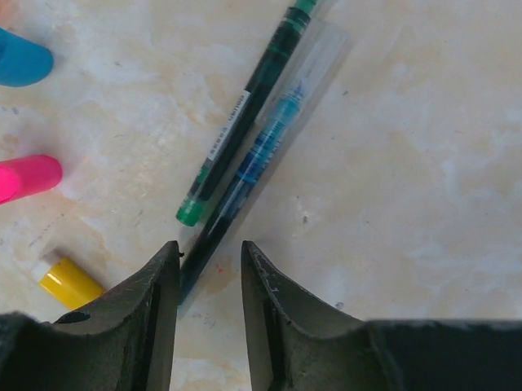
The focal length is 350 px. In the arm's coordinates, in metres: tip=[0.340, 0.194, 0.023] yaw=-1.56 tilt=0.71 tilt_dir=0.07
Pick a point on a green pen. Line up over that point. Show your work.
Green pen: pixel (223, 146)
Going straight down, the gripper lands at: (211, 246)
Offset right in the image ≈ 0.005 m
Offset up in the image ≈ 0.042 m
Image right, in the arm's axes = (cos(yaw), sin(yaw)) = (cos(-1.56), sin(-1.56)) = (0.011, -1.000)
Image up, in the arm's axes = (-sin(yaw), cos(yaw)) = (1.000, 0.011)
Move = offset right × image right + offset up × image up = 0.005 × (0.011, -1.000) + 0.042 × (1.000, 0.011) = (0.042, -0.005) m
Goal = tip + move = (0.340, 0.194) + (0.042, -0.005) = (0.382, 0.189) m
Distance to move = √(0.042² + (-0.005)²) = 0.042 m
Lined up to begin with (within 0.02 m)? 0.042 ≥ 0.02, so no
